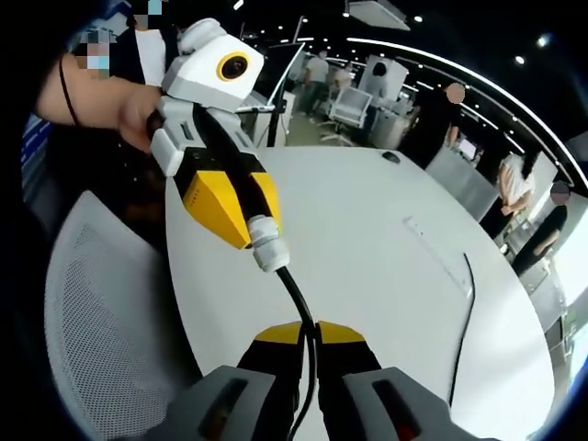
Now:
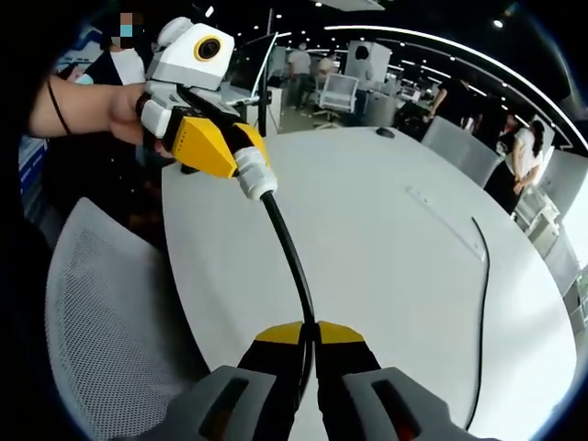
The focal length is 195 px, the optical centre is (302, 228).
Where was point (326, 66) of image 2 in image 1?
[342, 77]
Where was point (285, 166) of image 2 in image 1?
[290, 182]
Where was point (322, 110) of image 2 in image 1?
[331, 121]
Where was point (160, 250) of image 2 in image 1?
[159, 252]
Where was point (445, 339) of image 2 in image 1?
[419, 368]
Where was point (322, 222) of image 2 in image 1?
[320, 246]
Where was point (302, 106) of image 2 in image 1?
[312, 113]
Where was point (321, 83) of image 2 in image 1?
[334, 93]
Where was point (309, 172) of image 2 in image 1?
[312, 191]
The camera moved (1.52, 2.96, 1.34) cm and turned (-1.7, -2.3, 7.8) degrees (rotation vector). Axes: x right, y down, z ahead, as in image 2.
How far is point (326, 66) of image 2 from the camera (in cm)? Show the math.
Match in image 1: (342, 77)
Lens distortion: too large to triangulate
Estimated depth ≈ 259.2 cm
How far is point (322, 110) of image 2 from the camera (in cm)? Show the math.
Match in image 1: (331, 121)
Lens distortion: too large to triangulate
Estimated depth ≈ 323.8 cm
